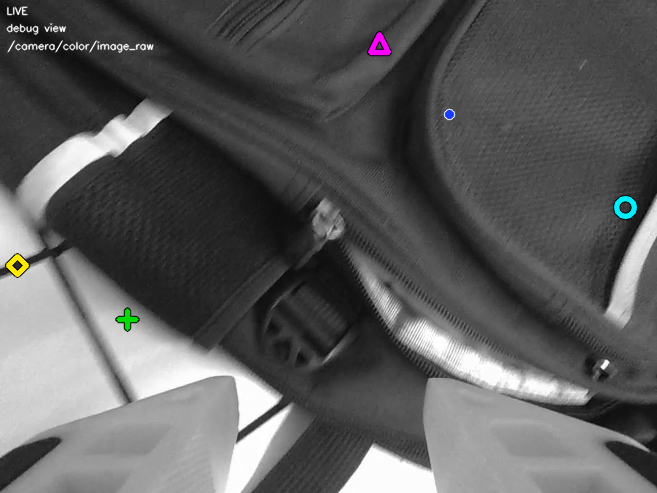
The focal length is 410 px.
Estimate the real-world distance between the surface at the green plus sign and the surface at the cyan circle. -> 19.5 cm
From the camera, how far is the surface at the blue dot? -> 13.6 cm
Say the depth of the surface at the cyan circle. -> 15.2 cm
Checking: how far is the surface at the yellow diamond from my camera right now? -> 15.0 cm
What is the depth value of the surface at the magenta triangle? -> 13.9 cm
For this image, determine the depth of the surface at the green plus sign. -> 15.7 cm
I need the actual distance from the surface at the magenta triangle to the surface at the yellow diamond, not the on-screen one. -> 15.4 cm
